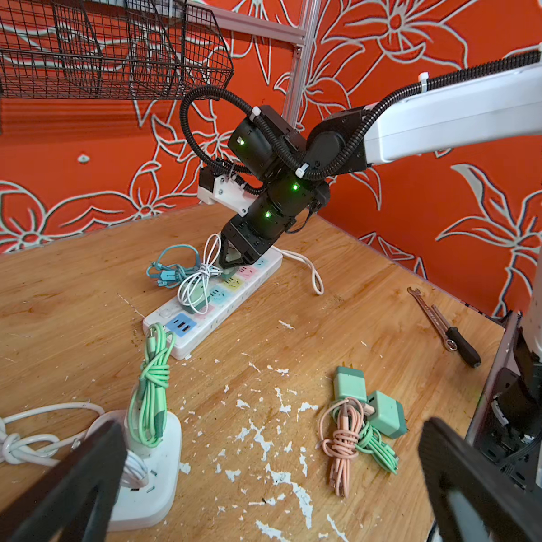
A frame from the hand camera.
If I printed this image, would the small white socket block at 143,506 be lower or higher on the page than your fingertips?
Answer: lower
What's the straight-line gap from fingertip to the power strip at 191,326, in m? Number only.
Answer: 0.384
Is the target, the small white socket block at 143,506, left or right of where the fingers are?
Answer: left
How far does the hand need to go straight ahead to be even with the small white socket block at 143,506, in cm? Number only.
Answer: 9.8
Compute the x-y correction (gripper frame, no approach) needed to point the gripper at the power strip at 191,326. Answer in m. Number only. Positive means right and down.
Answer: -0.117, 0.199
